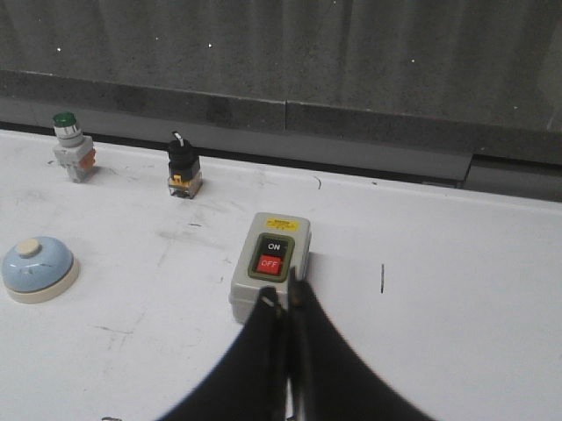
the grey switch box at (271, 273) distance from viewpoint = 355 millimetres
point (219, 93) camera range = 518 millimetres
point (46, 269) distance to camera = 386 millimetres
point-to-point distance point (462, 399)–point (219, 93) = 397 millimetres
